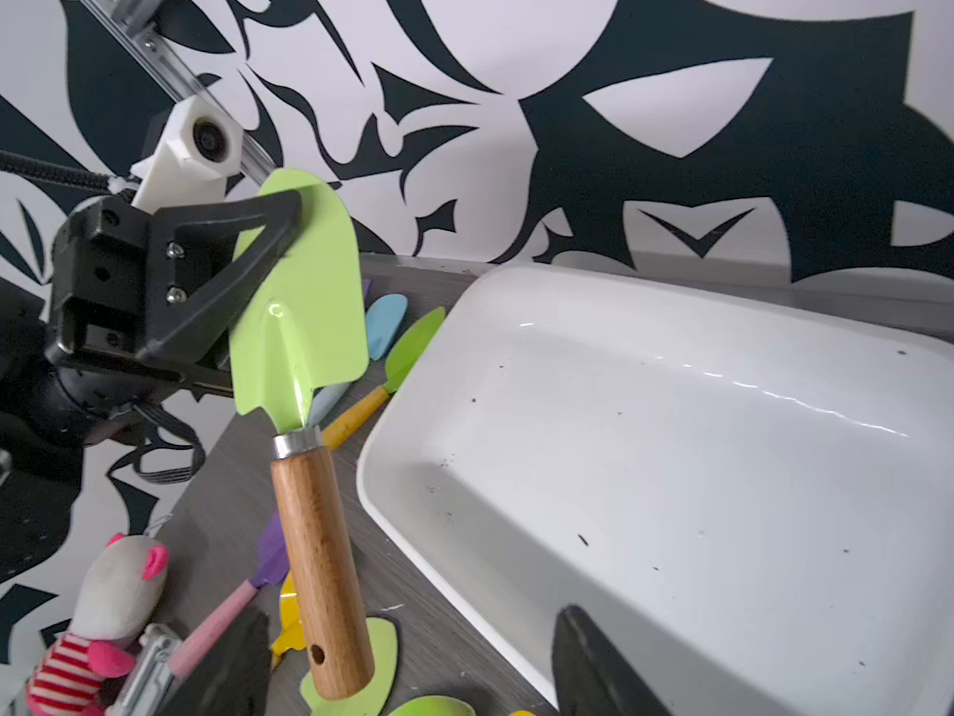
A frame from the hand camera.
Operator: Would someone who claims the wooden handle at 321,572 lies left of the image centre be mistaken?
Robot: No
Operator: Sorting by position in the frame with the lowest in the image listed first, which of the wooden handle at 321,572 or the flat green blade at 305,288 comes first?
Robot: The wooden handle
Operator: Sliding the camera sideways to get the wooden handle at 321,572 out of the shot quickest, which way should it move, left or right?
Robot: Right
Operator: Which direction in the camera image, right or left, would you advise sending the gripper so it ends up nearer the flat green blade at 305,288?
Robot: Left
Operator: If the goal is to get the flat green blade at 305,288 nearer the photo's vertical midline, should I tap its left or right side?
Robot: Left
